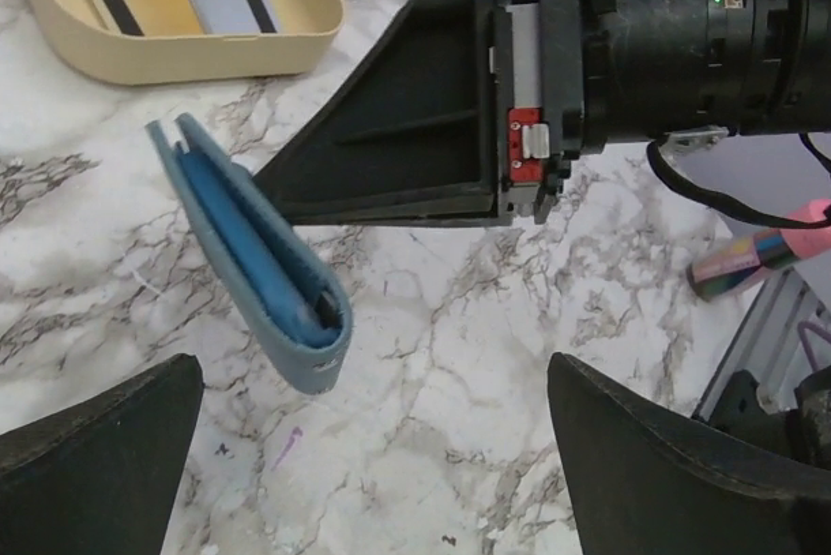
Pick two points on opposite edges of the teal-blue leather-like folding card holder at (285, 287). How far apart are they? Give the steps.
True span ≈ 2.2 cm
Edge pixels: (215, 271), (288, 225)
Span in pixels = √((288 - 215)² + (271 - 225)²) = 86 px
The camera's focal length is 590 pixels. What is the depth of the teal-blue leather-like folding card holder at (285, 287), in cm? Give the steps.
Depth = focal length × true span / span in pixels = 590 × 2.2 / 86 = 15.1 cm
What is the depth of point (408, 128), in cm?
17.8
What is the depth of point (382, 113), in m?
0.184
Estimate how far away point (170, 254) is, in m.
0.318
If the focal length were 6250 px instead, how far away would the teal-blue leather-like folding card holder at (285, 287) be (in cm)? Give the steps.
Depth = focal length × true span / span in pixels = 6250 × 2.2 / 86 = 159.9 cm
